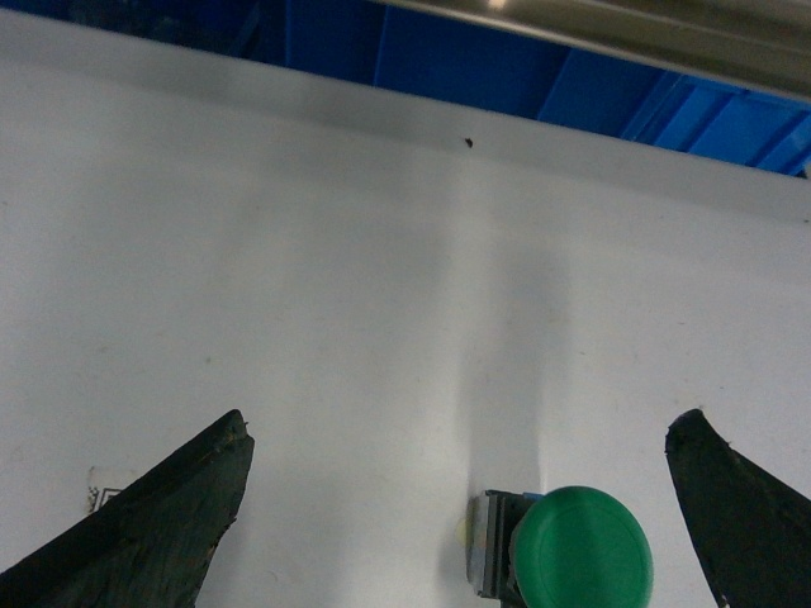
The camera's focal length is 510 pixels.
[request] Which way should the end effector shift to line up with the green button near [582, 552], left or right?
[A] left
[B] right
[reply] [B] right
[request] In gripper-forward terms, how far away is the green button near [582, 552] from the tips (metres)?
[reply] 0.006 m
